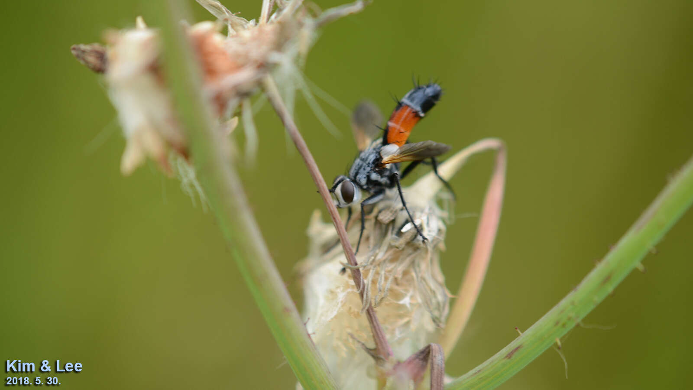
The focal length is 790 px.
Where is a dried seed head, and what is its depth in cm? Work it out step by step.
Location: (383, 277)
Endpoints: (331, 371), (450, 159)
Apparent span = sqrt((450 - 331)^2 + (371 - 159)^2) = 243 px
True span: about 1.1 cm
Distance from the camera = focal length * true span / apparent span = 790 * 1.1 / 243 = 3.6 cm
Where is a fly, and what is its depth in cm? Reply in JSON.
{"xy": [388, 151], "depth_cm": 4.5}
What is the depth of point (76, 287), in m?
0.053
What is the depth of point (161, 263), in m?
0.057
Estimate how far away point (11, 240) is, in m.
0.052
